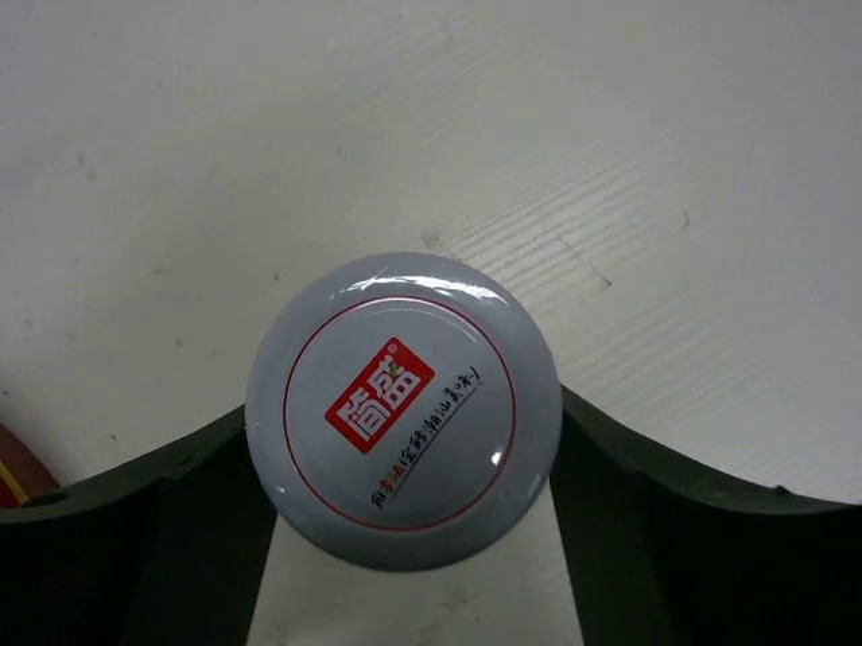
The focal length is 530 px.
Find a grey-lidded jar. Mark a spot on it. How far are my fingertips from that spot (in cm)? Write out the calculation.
Where the fingertips would meet: pixel (415, 396), depth ≈ 14.9 cm
Grey-lidded jar: pixel (406, 403), depth ≈ 9.7 cm
Ahead = object depth − fingertip depth = 9.7 − 14.9 = -5.2 cm
Right of the fingertips ≈ 0.0 cm
Down from the fingertips ≈ -0.5 cm
Total distance = √(ahead² + right² + down²) = √((-5.2)² + 0.0² + (-0.5)²) = 5.2 cm
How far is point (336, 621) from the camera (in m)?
0.187
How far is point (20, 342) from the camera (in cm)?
20.3
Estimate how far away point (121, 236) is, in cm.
20.5
